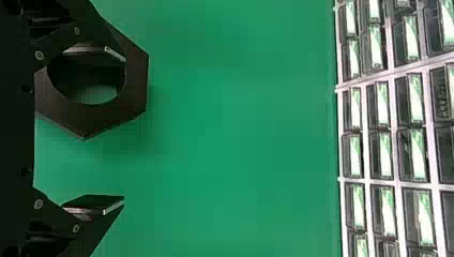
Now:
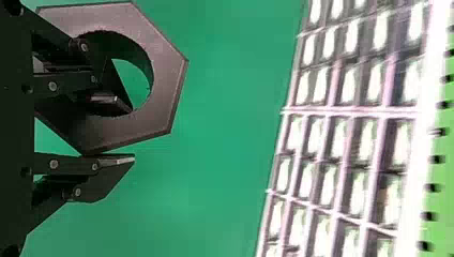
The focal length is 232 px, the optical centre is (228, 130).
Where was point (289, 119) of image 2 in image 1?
[345, 96]
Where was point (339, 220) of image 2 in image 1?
[441, 191]
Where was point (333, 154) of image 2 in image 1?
[412, 119]
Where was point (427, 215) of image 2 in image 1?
out of view
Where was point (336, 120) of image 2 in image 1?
[404, 81]
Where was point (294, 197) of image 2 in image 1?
[375, 179]
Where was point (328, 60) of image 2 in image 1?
[379, 19]
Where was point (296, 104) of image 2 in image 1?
[349, 78]
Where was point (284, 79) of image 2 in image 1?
[328, 57]
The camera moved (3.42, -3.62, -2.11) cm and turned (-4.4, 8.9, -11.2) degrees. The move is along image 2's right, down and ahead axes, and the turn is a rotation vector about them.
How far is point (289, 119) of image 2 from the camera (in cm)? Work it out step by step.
In image 1: (345, 96)
Lens distortion: small
Without the rotation = (345, 96) rotated by (4.4, -8.9, 11.2) degrees = (310, 99)
Parallax in x = 310 - 289 = 21 px
Pixels from centre = 310 - 228 = 82 px
Depth = (focal length * move right - pixels from centre * move ahead) / parallax = (232 * 3.42 - 82 * (-2.11)) / 21 = (793.44 - (-173.02)) / 21 = 966.46 / 21 = 46.0 cm
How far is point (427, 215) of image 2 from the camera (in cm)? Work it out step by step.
In image 1: out of view, so can't triangulate
Depth by eye ≈ 39.4 cm
